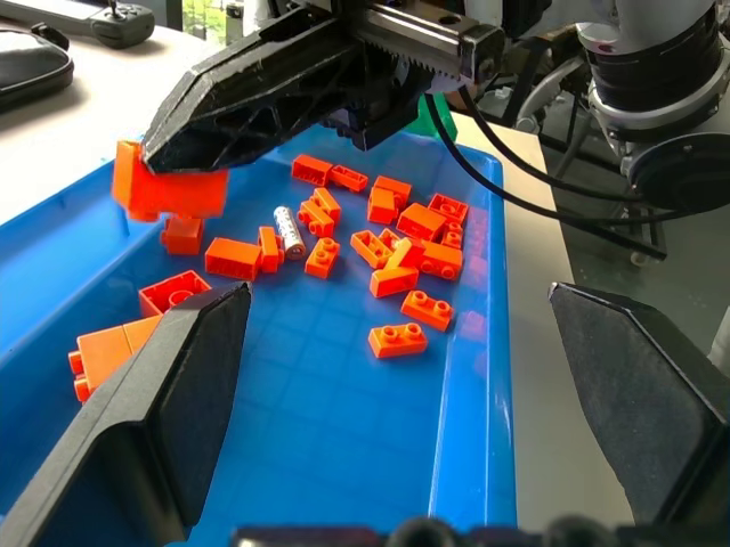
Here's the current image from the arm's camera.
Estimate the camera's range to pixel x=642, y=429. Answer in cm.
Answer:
I'd say 7.1 cm.
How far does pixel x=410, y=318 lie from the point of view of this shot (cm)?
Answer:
About 28.0 cm from the camera.
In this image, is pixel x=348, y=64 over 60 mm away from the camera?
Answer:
yes
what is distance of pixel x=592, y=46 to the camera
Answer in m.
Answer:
0.229 m or so.
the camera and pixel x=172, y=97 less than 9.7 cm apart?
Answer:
no
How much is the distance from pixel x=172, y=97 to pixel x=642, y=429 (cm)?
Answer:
approx 13.7 cm
